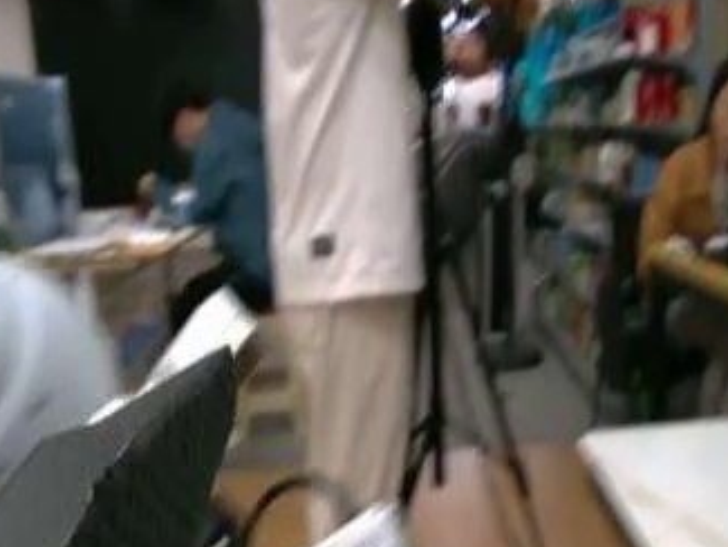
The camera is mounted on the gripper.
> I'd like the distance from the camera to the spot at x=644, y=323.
It's roughly 232.7 centimeters from the lens.
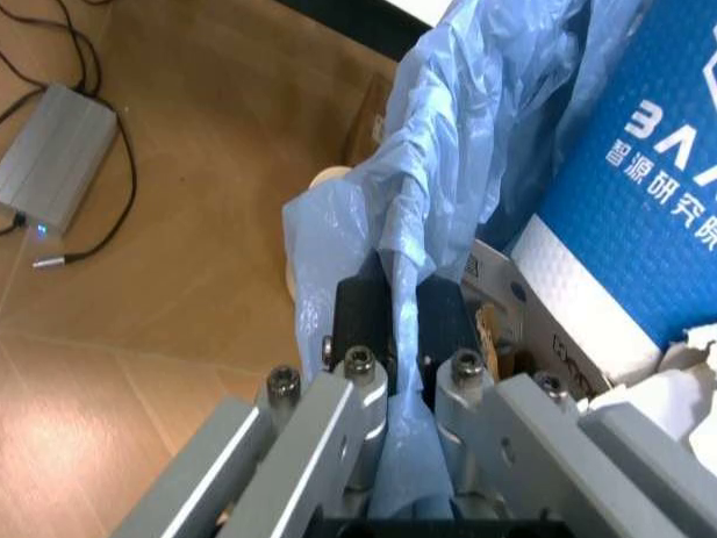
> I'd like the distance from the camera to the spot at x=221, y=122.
It's roughly 105.2 centimeters from the lens.
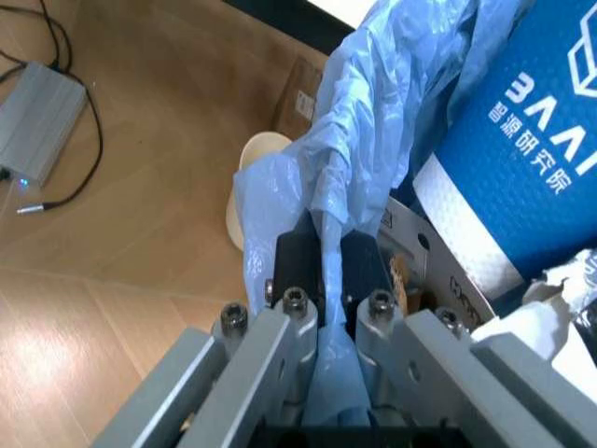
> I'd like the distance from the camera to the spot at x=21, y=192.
It's roughly 75.8 centimeters from the lens.
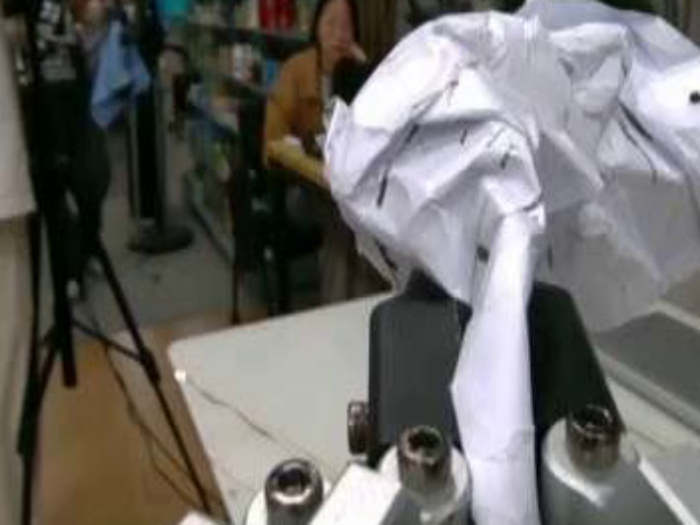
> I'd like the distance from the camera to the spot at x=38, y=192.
It's roughly 136.9 centimeters from the lens.
